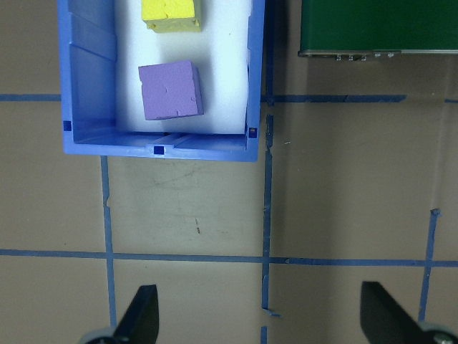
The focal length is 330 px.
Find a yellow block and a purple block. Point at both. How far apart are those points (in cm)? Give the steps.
Yellow block: at (164, 16), depth ~ 36.2 cm
Purple block: at (170, 87), depth ~ 38.3 cm
Difference in the image plane ~ 7.3 cm
Depth difference = 38.3 - 36.2 = 2.1 cm
Straight-line distance = sqrt(difference in the image plane**2 + depth difference**2) = sqrt(7.3**2 + 2.1**2) = 7.6 cm
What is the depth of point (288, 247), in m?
0.49
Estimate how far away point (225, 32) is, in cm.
41.2
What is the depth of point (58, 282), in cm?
52.4
